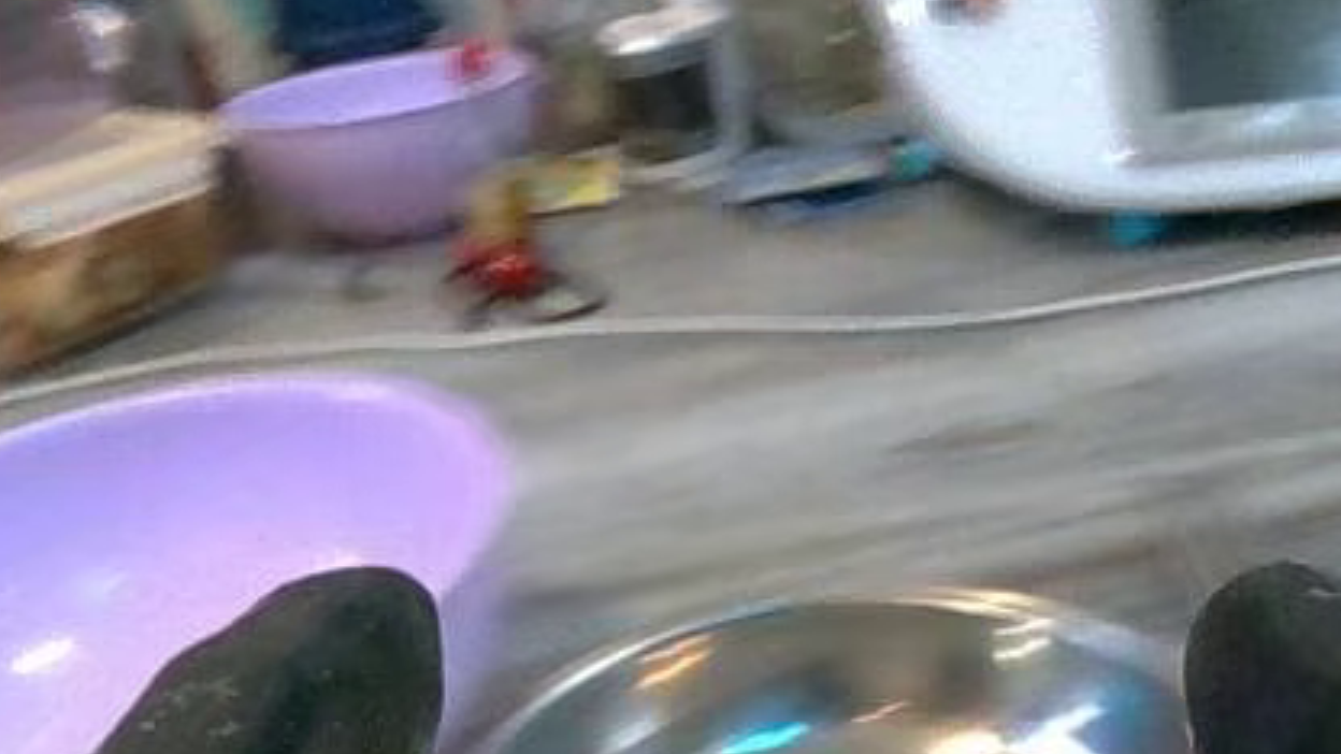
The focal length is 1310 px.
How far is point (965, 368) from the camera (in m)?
0.416
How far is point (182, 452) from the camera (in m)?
0.291
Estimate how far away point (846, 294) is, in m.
0.482
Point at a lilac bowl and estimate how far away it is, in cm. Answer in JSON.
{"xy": [369, 146], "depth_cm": 55.0}
